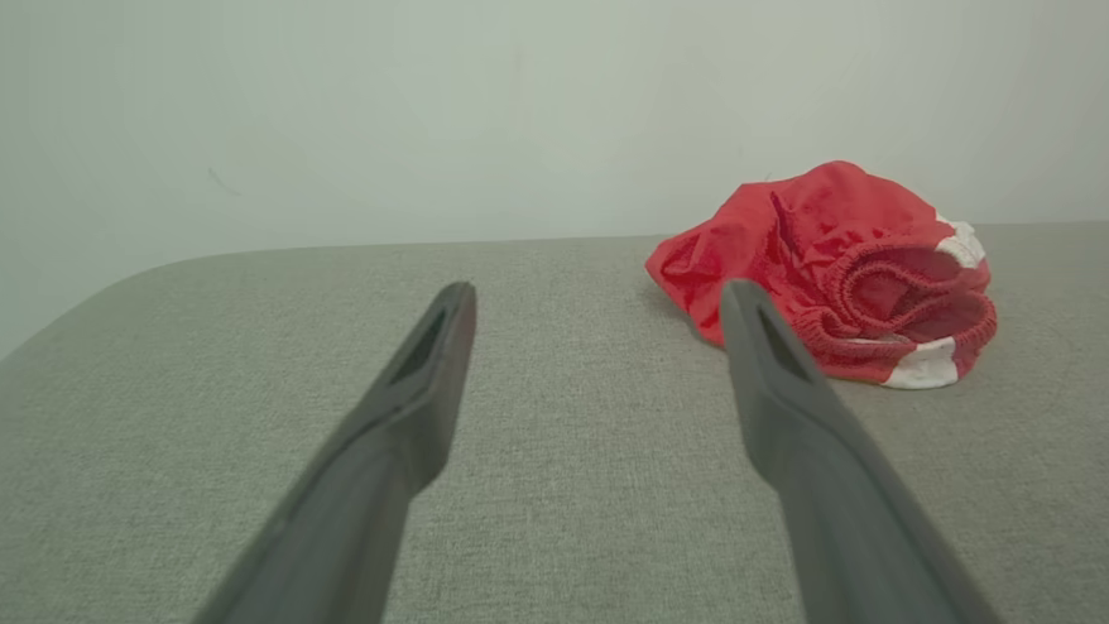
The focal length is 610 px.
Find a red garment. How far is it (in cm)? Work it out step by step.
Pixel: (868, 265)
Opposite edges: (693, 229), (994, 310)
Size in pixels = sqrt((994 - 693)**2 + (310 - 229)**2) = 312 px
Real size ~ 16.7 cm
Distance = focal length * real size / size in pixels = 610 * 16.7 / 312 = 32.7 cm
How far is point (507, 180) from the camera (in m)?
0.673
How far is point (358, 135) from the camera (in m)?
0.642
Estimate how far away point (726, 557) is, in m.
0.242
